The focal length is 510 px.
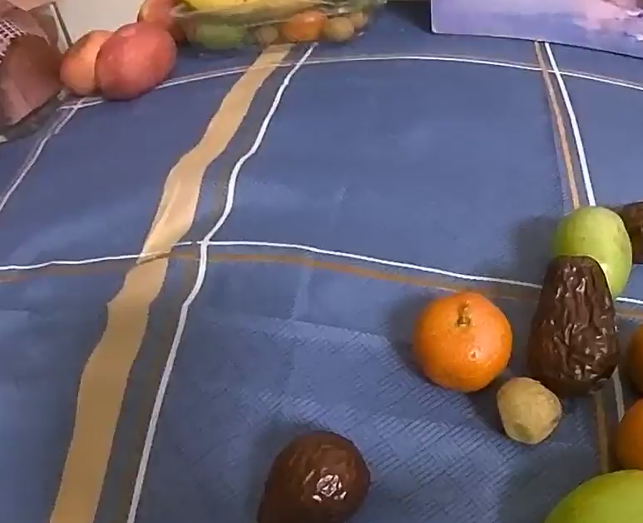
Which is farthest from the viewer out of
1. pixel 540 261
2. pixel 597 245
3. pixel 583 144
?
pixel 583 144

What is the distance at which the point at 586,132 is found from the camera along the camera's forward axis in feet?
0.977

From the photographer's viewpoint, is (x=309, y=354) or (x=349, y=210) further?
(x=349, y=210)

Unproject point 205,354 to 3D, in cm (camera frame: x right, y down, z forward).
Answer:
(-5.3, 4.1, 22.8)

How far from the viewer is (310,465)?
0.159 metres

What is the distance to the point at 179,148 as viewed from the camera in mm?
351

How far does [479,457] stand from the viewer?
17.5cm

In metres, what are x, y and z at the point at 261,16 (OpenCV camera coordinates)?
(-0.058, -0.227, 0.426)

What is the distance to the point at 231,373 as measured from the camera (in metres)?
0.219

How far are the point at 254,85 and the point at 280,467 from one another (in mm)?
318

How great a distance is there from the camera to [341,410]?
19.7 cm

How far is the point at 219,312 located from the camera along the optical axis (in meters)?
0.242

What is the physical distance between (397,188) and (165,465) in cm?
18.4

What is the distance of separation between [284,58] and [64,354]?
30.3 centimetres

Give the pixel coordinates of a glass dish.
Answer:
[266,28]

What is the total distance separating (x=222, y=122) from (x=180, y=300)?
0.163 metres

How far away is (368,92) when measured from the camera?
14.10 inches

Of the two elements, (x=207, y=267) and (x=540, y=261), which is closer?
(x=540, y=261)
